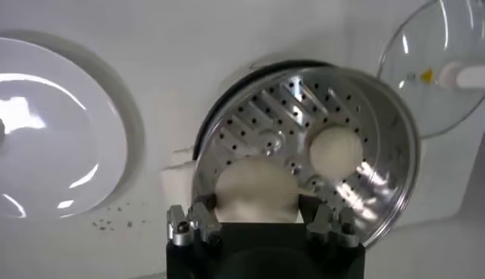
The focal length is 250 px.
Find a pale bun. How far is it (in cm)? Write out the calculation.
Location: (336, 149)
Edges: (336, 126), (336, 180)
Apparent span = 180 - 126 = 54 px
Actual span ≈ 7.9 cm
Depth = focal length · actual span / apparent span = 250 · 7.9 / 54 = 36.6 cm
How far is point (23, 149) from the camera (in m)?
0.439
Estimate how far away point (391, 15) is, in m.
0.468
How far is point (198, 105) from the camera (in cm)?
46.8
